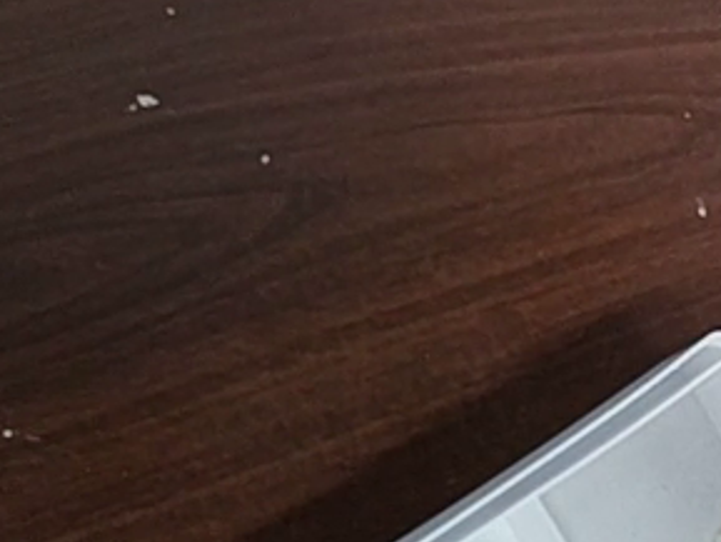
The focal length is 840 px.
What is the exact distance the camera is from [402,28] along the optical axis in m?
0.37

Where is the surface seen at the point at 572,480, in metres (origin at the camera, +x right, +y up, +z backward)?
(0.080, -0.079, -0.303)

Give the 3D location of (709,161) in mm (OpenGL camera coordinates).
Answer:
(169, 54, -381)

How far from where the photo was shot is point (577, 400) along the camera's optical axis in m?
0.32

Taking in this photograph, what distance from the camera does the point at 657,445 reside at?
1.034ft

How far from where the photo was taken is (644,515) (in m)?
0.30

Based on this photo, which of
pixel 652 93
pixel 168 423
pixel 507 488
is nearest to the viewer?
pixel 507 488

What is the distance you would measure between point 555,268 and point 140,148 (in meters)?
0.17

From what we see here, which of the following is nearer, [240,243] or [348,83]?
[240,243]

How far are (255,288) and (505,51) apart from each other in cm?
16.6

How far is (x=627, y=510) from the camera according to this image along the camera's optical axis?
0.993 feet

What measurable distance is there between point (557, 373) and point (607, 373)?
0.02 meters

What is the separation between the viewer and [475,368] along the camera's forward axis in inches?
12.46

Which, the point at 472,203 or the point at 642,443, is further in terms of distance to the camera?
the point at 472,203

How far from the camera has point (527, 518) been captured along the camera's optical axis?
0.29 m

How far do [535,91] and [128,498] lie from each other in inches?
9.72

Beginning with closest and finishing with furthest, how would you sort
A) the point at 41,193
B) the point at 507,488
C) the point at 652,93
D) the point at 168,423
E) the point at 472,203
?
the point at 507,488
the point at 168,423
the point at 41,193
the point at 472,203
the point at 652,93

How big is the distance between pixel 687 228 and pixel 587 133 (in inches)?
2.49

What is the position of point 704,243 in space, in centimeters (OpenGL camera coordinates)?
(15.7, 1.3, -36.2)

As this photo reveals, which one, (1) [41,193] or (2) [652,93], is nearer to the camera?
(1) [41,193]

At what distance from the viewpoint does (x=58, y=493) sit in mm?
269

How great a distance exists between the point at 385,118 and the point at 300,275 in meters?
0.08

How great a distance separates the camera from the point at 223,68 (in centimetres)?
34.4
